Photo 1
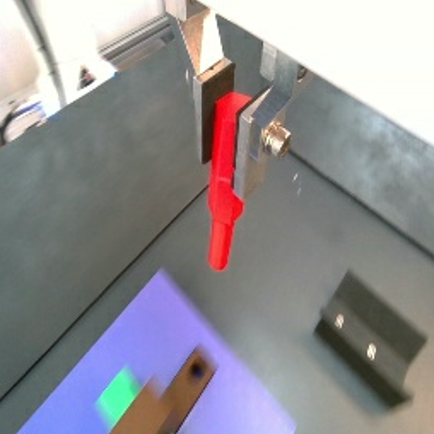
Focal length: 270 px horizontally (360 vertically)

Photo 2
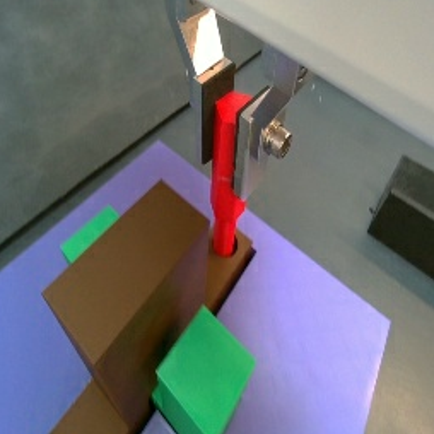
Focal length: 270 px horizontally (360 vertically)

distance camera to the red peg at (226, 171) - 14.4 cm.
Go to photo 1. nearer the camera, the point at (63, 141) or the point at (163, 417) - The point at (163, 417).
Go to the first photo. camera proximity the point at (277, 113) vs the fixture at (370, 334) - The point at (277, 113).
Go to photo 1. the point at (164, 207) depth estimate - 48.2 cm.
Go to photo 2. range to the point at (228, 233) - 18.0 cm.
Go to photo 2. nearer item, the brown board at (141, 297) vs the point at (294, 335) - The brown board at (141, 297).
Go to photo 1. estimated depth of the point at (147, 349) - 33.5 cm.
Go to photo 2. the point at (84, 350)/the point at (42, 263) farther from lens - The point at (42, 263).
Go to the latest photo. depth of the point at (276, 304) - 18.6 cm.
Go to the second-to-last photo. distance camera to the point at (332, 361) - 38.6 cm.
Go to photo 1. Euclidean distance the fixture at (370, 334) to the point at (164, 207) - 36.3 cm.
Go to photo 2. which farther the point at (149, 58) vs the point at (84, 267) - The point at (149, 58).
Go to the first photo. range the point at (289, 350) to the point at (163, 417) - 22.3 cm.
